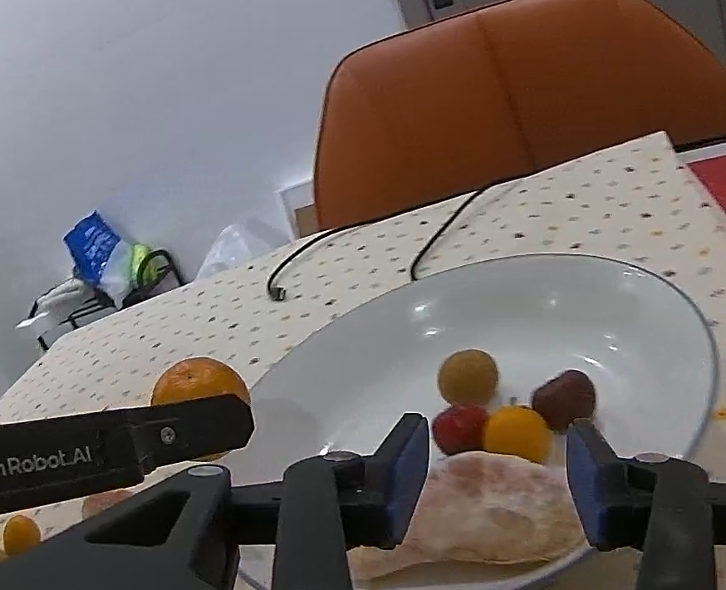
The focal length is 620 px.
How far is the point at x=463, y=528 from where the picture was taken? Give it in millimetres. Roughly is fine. 190
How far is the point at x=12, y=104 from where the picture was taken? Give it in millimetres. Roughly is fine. 1928
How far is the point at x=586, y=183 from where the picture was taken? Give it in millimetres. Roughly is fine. 458
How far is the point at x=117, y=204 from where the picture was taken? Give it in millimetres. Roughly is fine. 2017
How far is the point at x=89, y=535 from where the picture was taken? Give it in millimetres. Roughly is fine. 74
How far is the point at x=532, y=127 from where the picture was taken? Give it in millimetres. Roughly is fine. 657
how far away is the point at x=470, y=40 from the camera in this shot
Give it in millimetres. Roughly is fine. 660
